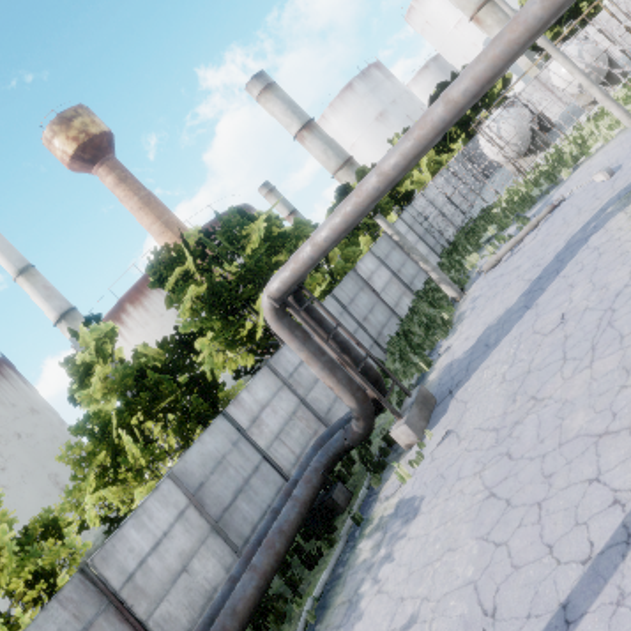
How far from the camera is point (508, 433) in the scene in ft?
36.2

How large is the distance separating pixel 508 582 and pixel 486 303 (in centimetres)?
1221

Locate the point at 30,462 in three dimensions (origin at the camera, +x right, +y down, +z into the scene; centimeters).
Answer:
(-3677, 1827, 7669)

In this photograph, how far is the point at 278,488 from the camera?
18.0 m

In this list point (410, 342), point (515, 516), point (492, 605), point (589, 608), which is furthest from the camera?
point (410, 342)

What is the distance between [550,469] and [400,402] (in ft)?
27.3

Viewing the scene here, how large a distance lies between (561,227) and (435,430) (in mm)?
9170

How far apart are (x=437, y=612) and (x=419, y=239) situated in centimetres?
2753

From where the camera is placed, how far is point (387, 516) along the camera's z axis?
41.5 feet

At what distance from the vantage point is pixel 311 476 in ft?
49.2

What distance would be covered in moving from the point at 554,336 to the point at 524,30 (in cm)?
652

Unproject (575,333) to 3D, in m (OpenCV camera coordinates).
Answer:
(5.36, 0.29, 11.91)

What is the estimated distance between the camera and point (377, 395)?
14.7 meters

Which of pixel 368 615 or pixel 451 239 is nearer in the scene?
pixel 368 615

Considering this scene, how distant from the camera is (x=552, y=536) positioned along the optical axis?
7953 millimetres

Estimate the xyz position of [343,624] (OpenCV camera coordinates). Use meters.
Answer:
(0.48, 5.23, 10.77)

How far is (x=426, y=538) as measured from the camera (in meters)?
10.6

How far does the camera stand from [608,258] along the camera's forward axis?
13.4 m

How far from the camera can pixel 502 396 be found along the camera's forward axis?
491 inches

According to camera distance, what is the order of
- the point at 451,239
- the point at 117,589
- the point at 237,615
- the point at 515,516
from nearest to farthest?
the point at 515,516, the point at 237,615, the point at 117,589, the point at 451,239

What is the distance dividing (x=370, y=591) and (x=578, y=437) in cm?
463

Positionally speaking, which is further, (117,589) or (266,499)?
(266,499)

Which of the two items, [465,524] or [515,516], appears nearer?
[515,516]
